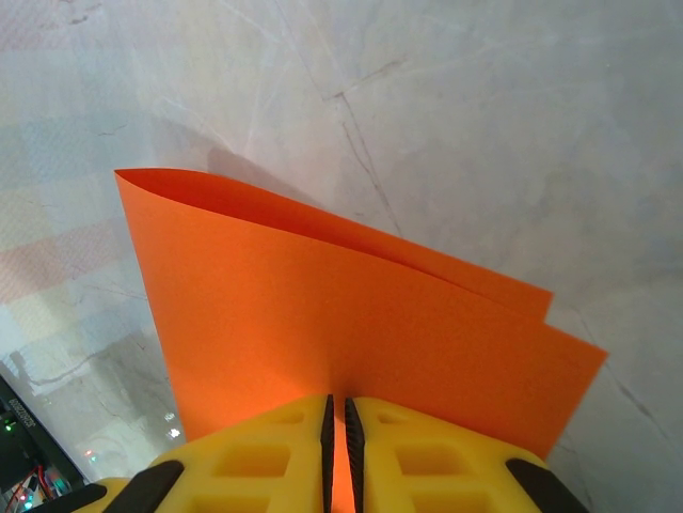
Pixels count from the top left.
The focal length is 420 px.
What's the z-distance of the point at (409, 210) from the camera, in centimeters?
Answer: Around 6.6 centimeters.
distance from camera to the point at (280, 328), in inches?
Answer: Somewhere near 3.6 inches.
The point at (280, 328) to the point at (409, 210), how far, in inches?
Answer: roughly 1.6 inches
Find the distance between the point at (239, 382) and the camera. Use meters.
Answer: Roughly 0.109 meters from the viewpoint.
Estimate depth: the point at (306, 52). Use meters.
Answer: 0.066 meters, roughly.
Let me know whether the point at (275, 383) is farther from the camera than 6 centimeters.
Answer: Yes
